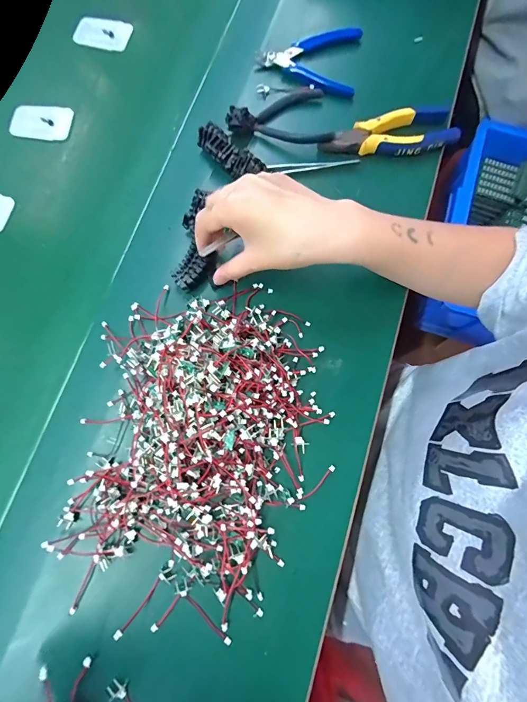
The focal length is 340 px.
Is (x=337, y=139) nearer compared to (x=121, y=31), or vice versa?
(x=337, y=139)

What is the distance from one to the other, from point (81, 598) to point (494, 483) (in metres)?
0.341

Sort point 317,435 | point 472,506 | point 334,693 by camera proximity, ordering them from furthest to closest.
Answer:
1. point 334,693
2. point 317,435
3. point 472,506

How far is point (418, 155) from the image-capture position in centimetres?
38.9

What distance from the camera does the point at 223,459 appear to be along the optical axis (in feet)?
0.961

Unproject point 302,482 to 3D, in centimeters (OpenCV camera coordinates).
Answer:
(3.6, 12.1, 31.1)

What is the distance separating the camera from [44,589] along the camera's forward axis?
31.0cm

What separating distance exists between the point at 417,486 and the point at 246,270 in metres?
0.237

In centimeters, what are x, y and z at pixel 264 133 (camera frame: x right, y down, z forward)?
(0.1, -24.9, 38.6)

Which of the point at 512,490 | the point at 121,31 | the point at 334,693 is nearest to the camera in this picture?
the point at 512,490

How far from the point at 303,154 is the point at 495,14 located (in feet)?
1.817

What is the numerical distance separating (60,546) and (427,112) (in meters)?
0.574

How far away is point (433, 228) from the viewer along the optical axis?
29.8cm

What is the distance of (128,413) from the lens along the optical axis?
312 millimetres

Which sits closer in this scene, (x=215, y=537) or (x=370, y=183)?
(x=215, y=537)

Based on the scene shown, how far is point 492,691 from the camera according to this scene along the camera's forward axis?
0.599 feet

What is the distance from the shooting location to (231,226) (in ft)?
0.899

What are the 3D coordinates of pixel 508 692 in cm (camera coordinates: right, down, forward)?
(12.8, 17.9, 17.7)

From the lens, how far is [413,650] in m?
0.277

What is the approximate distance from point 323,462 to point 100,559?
0.687 feet

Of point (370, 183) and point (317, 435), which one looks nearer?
point (317, 435)

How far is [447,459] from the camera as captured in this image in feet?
0.825

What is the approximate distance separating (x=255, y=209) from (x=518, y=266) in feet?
0.744
